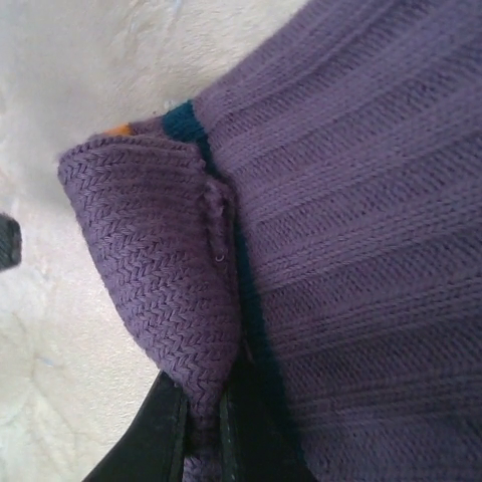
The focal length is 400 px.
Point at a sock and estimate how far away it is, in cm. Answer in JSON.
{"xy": [362, 251], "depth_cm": 7.7}
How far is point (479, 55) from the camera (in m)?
0.064
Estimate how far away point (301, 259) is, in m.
0.086
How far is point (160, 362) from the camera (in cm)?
7.7
